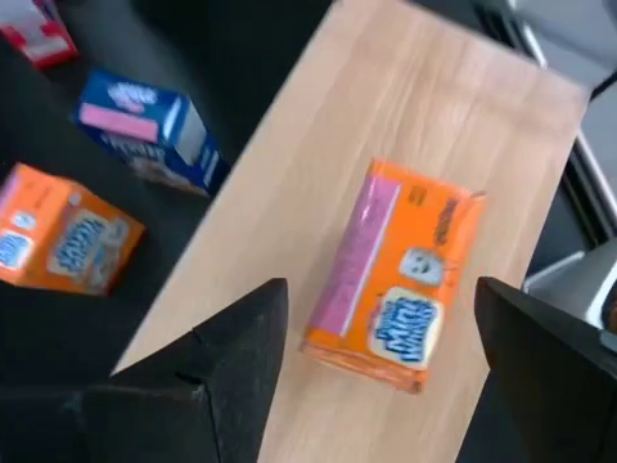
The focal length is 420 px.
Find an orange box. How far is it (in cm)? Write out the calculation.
Location: (53, 239)
Opposite edges: (23, 286), (85, 188)
Size in pixels = √((85 − 23)² + (286 − 188)²) = 116 px
Physical size ≈ 7.5 cm
Distance = focal length × physical size / size in pixels = 420 × 7.5 / 116 = 27.2 cm
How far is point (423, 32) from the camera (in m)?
0.300
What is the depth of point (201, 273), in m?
0.251
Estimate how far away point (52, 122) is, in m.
0.412
